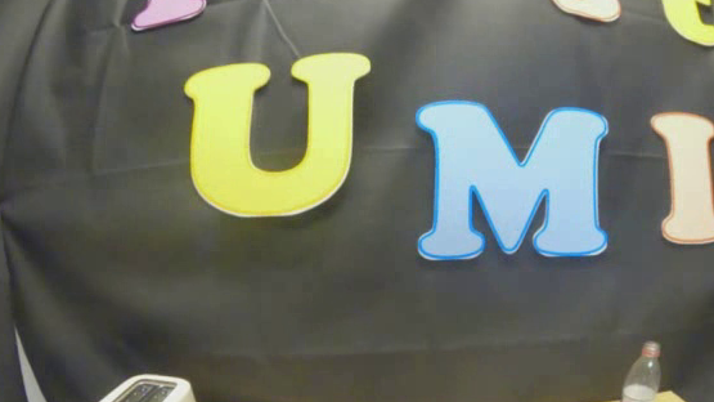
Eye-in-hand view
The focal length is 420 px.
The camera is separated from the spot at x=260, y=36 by 67.3 cm.
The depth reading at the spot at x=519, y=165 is 61.9 cm.
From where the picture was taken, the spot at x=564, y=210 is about 61.3 cm away.
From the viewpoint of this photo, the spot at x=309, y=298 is 66.8 cm away.
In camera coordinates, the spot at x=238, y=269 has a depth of 67.6 cm.
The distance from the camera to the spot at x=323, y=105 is 64.9 cm.
